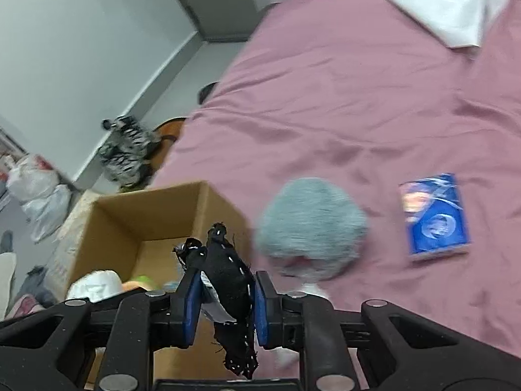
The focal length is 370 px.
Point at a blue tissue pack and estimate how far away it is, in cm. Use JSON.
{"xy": [436, 217], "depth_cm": 26.9}
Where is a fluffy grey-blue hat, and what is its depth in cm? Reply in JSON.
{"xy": [309, 226], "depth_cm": 28.4}
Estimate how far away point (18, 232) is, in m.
1.459
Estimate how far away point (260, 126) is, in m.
0.452
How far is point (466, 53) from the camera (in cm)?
36.9
